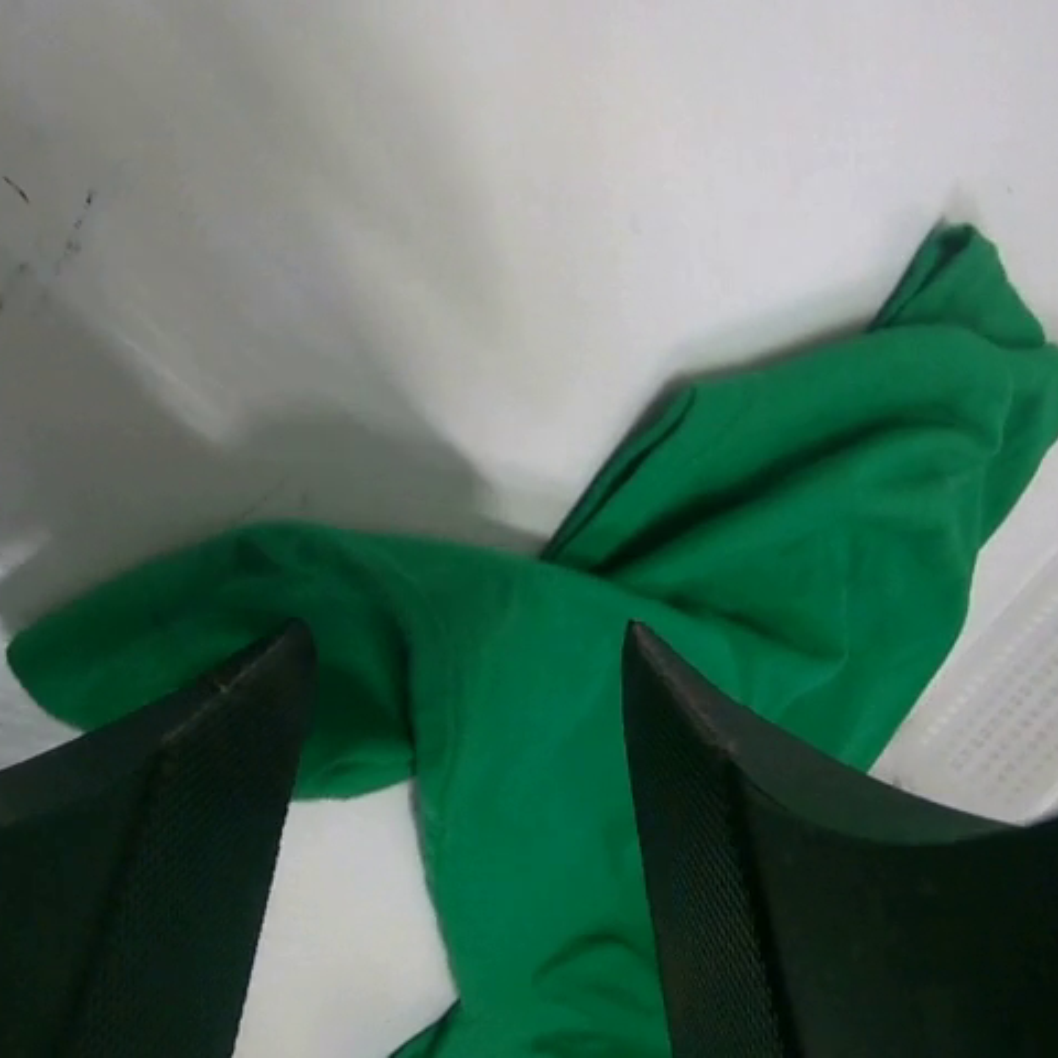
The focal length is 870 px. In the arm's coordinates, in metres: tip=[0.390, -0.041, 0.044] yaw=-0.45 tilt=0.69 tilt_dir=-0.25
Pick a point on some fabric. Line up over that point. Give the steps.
Fabric: at (792, 523)
Spot straight below the gripper: (401, 574)
Offset right in the picture ≈ 0.125 m
Offset up in the picture ≈ -0.051 m (measured in the arm's xy plane; from this camera angle, the point appears above the landing spot)
Picture right, in the arm's axes = (cos(yaw), sin(yaw)) = (cos(-0.45), sin(-0.45)) = (0.900, -0.435)
Picture up, in the arm's axes = (-sin(yaw), cos(yaw)) = (0.435, 0.900)
Move = offset right × picture right + offset up × picture up = 0.125 × (0.900, -0.435) + (-0.051) × (0.435, 0.900) = (0.090, -0.100) m
Target = tip + move = (0.390, -0.041) + (0.090, -0.100) = (0.480, -0.141) m
Length of the move = √(0.090² + (-0.100)²) = 0.135 m
Already lined up (within 0.02 m)? 0.135 ≥ 0.02, so no
